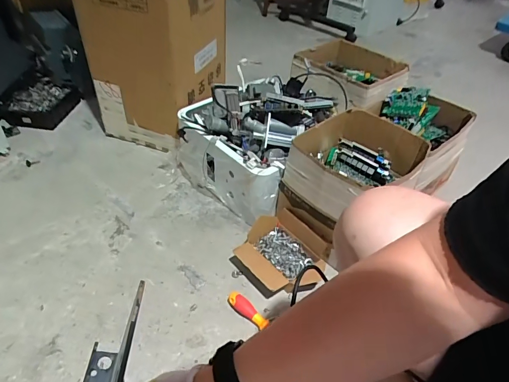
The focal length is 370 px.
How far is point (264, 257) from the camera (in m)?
0.882
